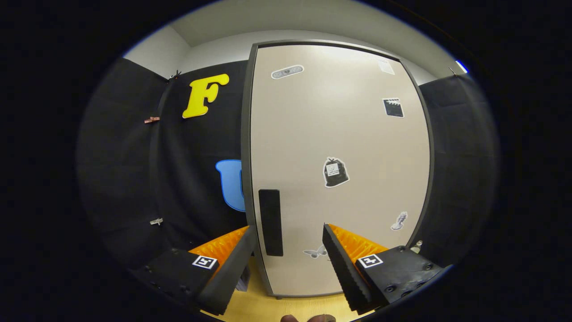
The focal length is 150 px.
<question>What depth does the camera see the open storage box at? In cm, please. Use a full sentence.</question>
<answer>I'd need a view that shows the open storage box, and this one doesn't.</answer>
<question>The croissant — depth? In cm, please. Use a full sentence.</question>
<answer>I can't answer that: there isn't a croissant in the photo.</answer>
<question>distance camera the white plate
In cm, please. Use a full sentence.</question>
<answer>I can't see the white plate here.</answer>
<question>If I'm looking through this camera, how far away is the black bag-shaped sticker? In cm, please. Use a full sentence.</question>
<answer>Judging by eye, the black bag-shaped sticker is 20.1 cm from the camera.</answer>
